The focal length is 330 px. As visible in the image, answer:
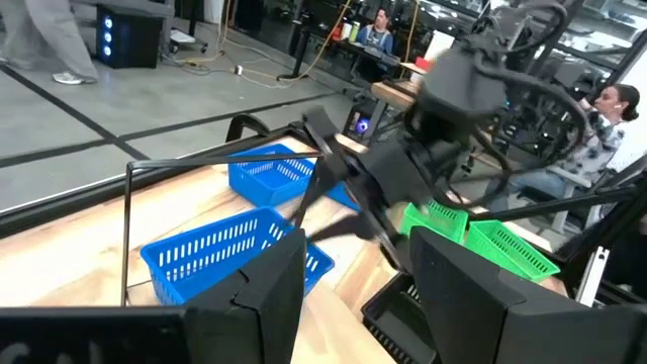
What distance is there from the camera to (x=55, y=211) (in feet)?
1.29

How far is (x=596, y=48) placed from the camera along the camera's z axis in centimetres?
351.4

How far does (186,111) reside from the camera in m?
2.67

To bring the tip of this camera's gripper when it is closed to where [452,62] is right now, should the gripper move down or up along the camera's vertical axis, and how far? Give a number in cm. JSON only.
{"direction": "up", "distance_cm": 11.8}

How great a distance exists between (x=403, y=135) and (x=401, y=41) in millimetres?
3797

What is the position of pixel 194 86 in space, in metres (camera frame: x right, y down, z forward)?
(-1.301, -0.970, 3.206)

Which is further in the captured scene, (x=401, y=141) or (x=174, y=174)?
(x=174, y=174)

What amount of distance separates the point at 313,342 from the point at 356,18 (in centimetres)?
379.8

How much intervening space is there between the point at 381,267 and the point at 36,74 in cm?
303.8

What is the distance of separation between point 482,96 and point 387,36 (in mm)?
3602

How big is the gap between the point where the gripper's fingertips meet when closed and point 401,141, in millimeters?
201

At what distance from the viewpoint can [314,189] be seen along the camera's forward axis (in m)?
0.31

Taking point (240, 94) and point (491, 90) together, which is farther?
point (240, 94)

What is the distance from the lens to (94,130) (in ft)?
6.63

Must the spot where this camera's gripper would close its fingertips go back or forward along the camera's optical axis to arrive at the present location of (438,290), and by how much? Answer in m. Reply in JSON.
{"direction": "back", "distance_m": 0.027}

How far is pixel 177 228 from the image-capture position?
457mm

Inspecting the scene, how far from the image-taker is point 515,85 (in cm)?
25.9

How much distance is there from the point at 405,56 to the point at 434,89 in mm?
3639

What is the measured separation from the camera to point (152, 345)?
0.118 ft

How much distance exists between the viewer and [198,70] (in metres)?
3.66

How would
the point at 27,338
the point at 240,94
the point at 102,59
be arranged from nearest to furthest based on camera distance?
the point at 27,338
the point at 102,59
the point at 240,94

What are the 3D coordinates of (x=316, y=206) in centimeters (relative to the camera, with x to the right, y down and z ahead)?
(-1.9, 4.1, 62.4)

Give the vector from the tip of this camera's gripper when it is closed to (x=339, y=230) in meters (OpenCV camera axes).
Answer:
(0.002, 0.023, 0.200)

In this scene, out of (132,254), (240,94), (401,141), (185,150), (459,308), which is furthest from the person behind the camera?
(240,94)

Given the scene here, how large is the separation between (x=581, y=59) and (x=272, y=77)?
3609 mm

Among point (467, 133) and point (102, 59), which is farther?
point (102, 59)

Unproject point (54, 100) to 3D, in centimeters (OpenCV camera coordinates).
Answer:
(-182.2, -56.4, 216.3)
